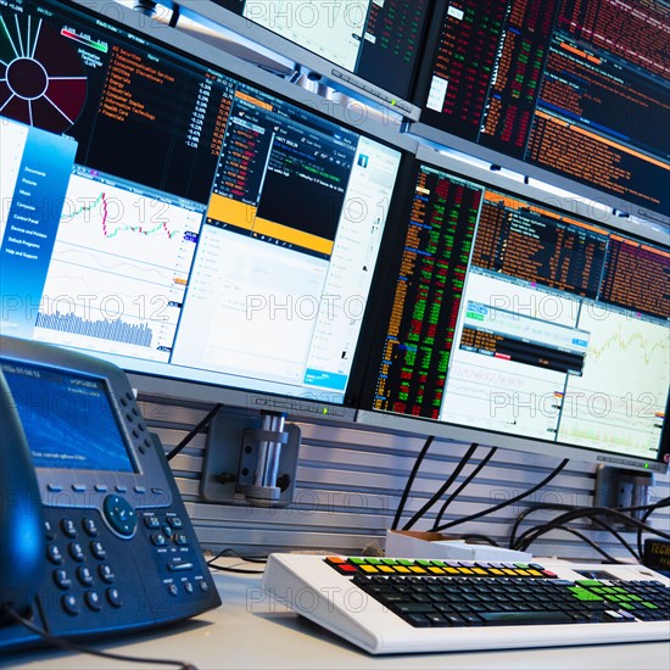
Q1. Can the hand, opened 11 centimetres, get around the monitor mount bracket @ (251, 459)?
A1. No

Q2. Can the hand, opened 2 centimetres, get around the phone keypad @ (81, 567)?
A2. No

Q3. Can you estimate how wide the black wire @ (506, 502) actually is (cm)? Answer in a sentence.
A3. The real-world width of the black wire @ (506, 502) is close to 0.6 centimetres.

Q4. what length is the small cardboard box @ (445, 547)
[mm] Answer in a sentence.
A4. Lengthwise, the small cardboard box @ (445, 547) comes in at around 174 millimetres.

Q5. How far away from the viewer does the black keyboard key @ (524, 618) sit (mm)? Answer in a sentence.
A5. The black keyboard key @ (524, 618) lies at roughly 1331 millimetres from the camera.

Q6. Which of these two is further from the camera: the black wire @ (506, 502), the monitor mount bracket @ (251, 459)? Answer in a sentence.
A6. Of the black wire @ (506, 502) and the monitor mount bracket @ (251, 459), the one sitting further away is the black wire.

